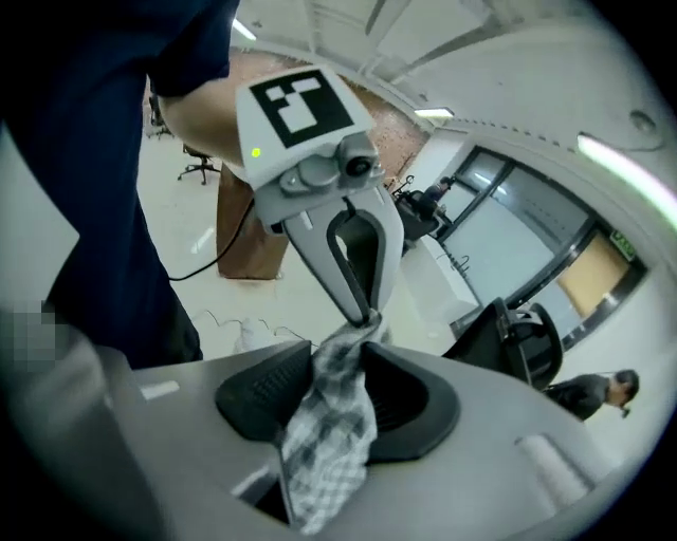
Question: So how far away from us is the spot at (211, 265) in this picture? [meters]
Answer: I'd estimate 1.080 meters.

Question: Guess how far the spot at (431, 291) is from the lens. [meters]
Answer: Its depth is about 1.925 meters.

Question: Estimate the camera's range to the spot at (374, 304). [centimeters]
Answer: Looks like 13.5 centimeters.

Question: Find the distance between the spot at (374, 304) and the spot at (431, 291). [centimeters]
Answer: I'd say 216.9 centimeters.

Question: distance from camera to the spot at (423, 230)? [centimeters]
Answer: Maybe 140.8 centimeters.

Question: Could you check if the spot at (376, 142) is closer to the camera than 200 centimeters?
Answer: no

